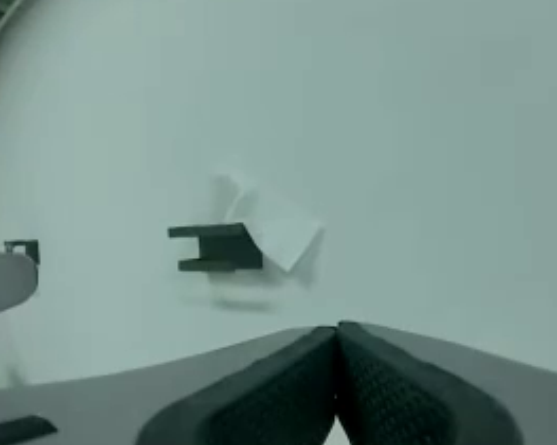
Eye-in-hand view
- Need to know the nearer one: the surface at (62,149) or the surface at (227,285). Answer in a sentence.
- Measured from the camera, the closer of the surface at (62,149) and the surface at (227,285) is the surface at (227,285).
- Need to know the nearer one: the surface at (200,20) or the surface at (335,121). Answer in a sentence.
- Measured from the camera, the closer of the surface at (200,20) and the surface at (335,121) is the surface at (335,121).
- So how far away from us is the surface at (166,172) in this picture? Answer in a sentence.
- The surface at (166,172) sits 79.2 cm from the camera.
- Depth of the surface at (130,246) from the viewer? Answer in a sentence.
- From the lens, the surface at (130,246) is about 88.3 cm away.
